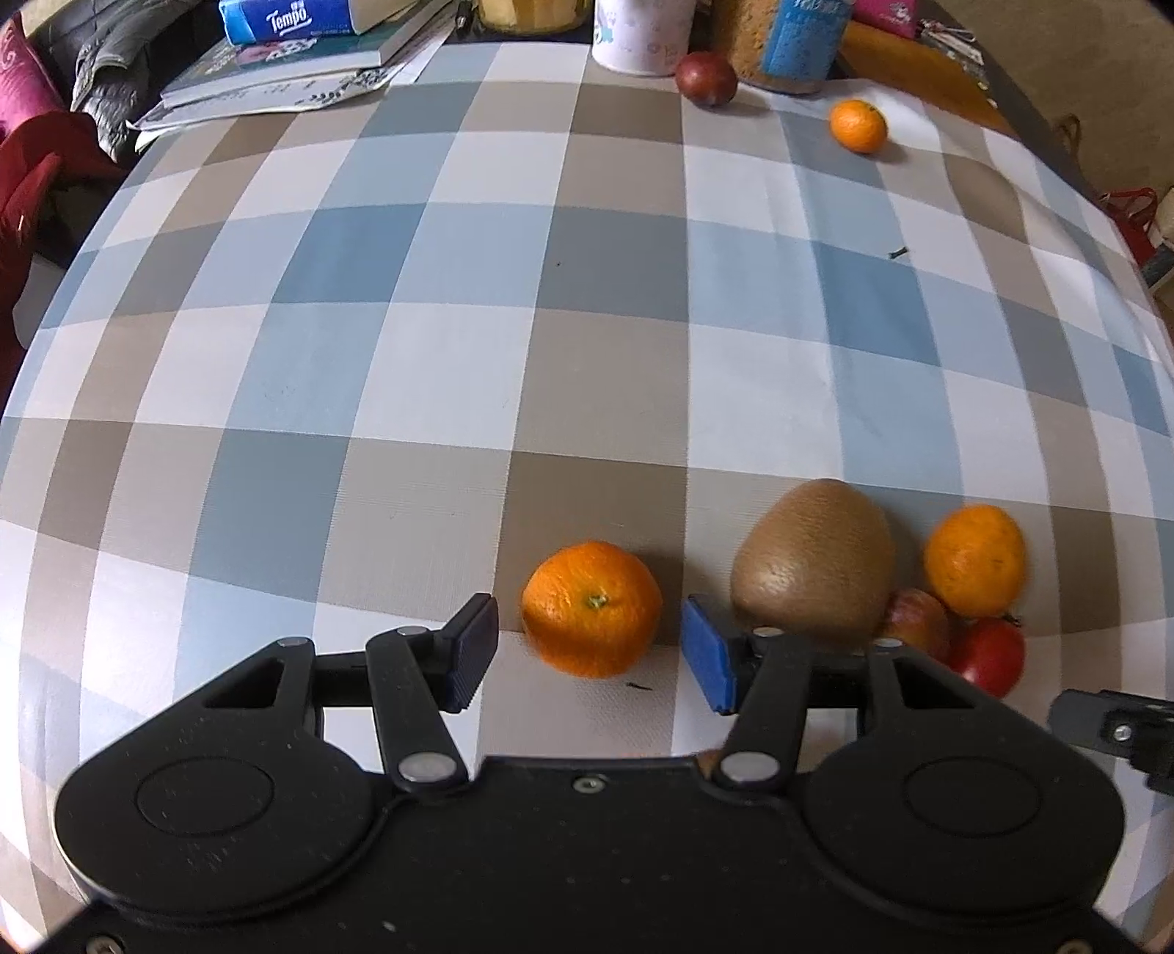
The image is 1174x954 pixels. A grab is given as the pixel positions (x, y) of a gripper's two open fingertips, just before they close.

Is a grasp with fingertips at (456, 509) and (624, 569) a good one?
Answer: No

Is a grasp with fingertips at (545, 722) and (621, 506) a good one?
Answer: Yes

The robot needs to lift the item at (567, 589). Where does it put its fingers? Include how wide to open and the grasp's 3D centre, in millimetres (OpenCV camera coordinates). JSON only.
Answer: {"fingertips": [[497, 582], [673, 641]], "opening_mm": 61, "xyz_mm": [-2, 44, 174]}

